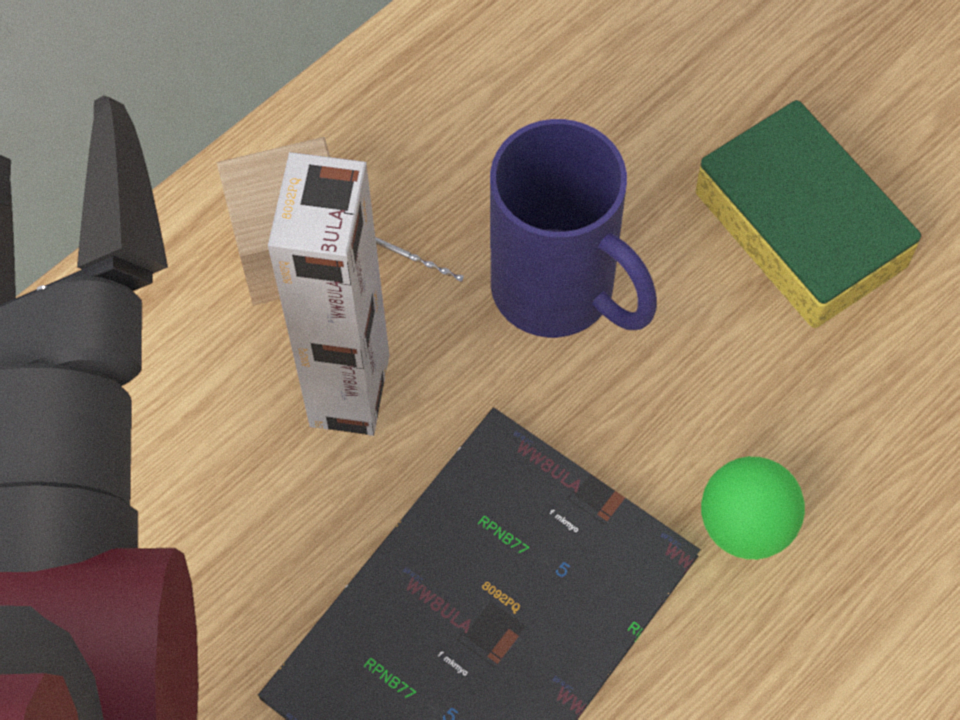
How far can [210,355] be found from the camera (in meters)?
1.014

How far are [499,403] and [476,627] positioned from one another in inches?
5.11

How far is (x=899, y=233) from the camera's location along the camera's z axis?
3.289 ft

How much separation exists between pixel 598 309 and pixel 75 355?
33.5 cm

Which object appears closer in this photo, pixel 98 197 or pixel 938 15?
pixel 98 197

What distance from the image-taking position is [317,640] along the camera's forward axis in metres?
0.934

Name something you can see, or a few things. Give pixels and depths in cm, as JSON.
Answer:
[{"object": "ball", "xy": [752, 508], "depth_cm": 92.0}, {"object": "mug", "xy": [561, 197], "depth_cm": 100.8}]

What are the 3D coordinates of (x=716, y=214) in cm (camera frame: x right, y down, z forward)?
(13.3, -8.2, 104.4)

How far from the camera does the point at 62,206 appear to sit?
1.674 meters

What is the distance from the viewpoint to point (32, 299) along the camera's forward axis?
0.769m

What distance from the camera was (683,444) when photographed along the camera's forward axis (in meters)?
0.990

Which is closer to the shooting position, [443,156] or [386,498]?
[386,498]

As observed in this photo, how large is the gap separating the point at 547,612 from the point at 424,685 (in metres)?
0.073

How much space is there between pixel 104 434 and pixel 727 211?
1.365ft

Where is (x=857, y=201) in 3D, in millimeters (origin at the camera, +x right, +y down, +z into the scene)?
(206, -87, 1011)

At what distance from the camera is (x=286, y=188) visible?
0.822 meters

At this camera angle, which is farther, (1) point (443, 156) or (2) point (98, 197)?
(1) point (443, 156)

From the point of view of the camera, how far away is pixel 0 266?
83.0 centimetres
